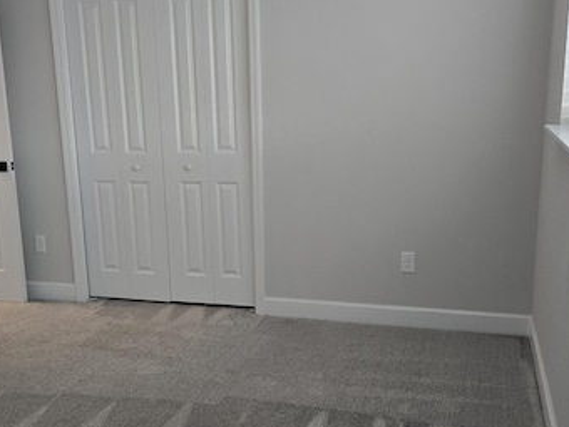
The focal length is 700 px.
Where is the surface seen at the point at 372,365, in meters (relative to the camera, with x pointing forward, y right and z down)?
(3.61, 0.45, 0.79)

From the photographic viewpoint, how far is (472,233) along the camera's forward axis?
13.2ft

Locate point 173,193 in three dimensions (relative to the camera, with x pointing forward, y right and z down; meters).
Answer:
(4.47, -0.72, -0.13)

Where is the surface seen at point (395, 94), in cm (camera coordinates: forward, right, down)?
(397, 62, -66)

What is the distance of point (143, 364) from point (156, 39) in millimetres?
1962

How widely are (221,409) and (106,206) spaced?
6.48 feet

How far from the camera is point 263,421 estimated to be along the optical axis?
302 centimetres

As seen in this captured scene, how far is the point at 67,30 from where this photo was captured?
4412 millimetres

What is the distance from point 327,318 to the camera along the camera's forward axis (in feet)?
14.1

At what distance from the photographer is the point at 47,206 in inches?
184

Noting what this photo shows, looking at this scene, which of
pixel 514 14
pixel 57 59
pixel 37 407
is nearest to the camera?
pixel 37 407

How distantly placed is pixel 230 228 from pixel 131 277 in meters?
0.81

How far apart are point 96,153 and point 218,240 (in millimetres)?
998

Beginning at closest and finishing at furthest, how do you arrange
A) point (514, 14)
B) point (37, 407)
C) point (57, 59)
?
point (37, 407)
point (514, 14)
point (57, 59)

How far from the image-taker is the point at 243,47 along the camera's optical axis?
4.15m

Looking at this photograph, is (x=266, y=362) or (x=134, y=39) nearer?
(x=266, y=362)

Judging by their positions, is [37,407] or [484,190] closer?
[37,407]

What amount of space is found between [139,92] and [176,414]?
2153 millimetres

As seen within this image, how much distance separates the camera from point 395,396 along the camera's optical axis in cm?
326

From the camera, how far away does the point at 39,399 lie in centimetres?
324

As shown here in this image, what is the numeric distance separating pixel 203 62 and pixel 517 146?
6.13ft

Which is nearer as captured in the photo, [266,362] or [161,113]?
[266,362]

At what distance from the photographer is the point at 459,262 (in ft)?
13.3
